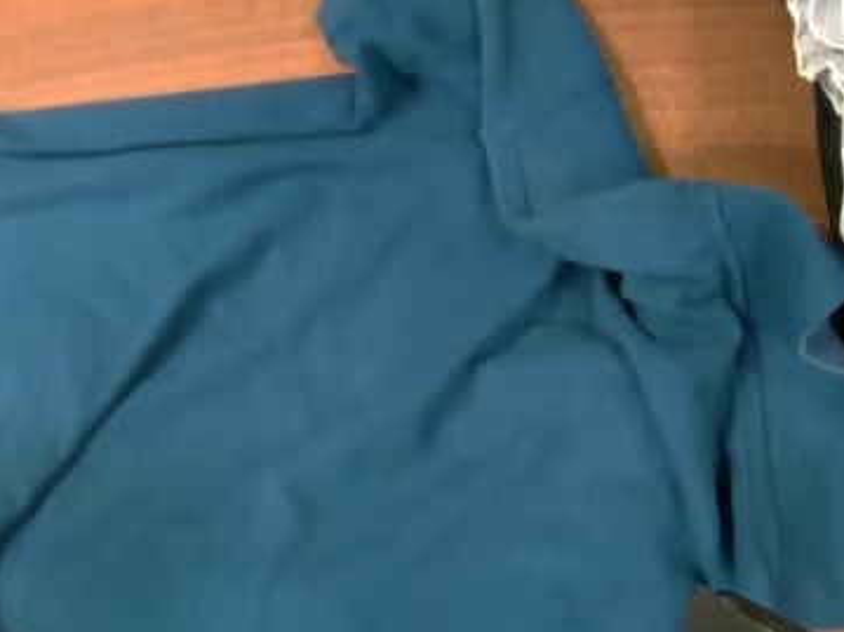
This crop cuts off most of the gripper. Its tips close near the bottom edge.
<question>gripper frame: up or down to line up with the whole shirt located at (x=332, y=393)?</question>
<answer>down</answer>
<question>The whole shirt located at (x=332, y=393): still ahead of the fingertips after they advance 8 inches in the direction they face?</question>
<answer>yep</answer>
